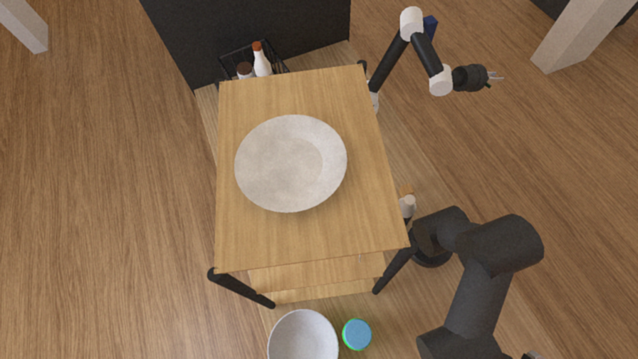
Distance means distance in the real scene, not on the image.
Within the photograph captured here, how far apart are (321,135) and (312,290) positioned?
51.9 cm

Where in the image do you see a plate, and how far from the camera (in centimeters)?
(290, 163), 54.0 centimeters

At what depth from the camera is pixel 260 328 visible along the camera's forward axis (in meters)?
1.552

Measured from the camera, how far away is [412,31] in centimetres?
83.6

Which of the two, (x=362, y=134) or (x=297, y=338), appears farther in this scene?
(x=297, y=338)

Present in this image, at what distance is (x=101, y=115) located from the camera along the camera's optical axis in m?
2.237

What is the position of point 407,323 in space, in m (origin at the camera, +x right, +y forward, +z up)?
(0.240, 0.846, -0.390)

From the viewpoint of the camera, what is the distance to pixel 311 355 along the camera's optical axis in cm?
82.0

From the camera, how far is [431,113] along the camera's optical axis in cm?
210.0

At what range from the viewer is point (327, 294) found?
884 mm

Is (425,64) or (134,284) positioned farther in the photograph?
(134,284)

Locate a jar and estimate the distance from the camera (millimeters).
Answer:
[357,334], 730 millimeters

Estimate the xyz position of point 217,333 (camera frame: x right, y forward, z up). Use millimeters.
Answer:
(-503, 1550, -764)

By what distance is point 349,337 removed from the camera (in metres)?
0.727

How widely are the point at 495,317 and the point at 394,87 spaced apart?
1909 mm

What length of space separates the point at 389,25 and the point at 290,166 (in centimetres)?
241.1

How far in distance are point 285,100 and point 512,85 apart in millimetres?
2164

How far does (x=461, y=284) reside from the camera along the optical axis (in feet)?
1.934

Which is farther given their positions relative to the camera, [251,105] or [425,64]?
[425,64]
